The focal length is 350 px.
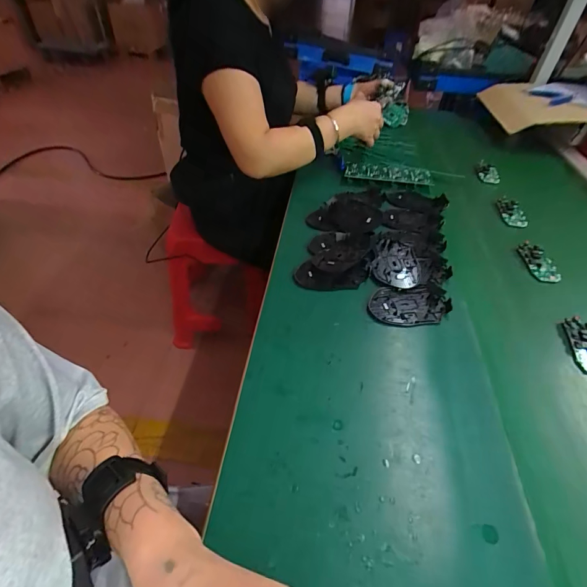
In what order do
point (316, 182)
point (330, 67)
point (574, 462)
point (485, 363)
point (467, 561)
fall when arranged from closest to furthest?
point (467, 561), point (574, 462), point (485, 363), point (316, 182), point (330, 67)

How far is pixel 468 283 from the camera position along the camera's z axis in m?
0.667

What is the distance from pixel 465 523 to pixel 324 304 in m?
0.296

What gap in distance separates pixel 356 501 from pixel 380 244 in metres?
0.385

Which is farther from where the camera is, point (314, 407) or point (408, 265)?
point (408, 265)

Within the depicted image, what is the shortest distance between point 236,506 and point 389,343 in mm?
262

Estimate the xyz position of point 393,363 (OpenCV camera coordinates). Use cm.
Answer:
(12.6, 8.9, 43.6)

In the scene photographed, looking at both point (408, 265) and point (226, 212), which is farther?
point (226, 212)

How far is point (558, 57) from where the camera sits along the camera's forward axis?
1135 mm

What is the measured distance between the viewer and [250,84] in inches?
24.95

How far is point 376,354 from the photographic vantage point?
445mm

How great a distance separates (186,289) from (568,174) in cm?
114.8

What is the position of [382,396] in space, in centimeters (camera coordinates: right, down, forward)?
(10.4, 12.0, 40.3)

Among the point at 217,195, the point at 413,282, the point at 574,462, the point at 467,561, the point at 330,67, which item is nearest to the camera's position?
the point at 467,561

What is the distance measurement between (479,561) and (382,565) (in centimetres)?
8.4

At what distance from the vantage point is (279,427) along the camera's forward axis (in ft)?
1.253

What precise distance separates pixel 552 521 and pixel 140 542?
35.9 cm

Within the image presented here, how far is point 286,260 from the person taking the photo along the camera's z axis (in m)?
0.578

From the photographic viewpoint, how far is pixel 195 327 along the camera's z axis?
125.8 cm

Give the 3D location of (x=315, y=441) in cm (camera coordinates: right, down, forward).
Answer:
(2.3, 15.7, 36.7)

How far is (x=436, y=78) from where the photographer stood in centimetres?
126.7

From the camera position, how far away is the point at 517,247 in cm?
62.7

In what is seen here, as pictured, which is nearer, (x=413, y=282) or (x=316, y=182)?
(x=413, y=282)
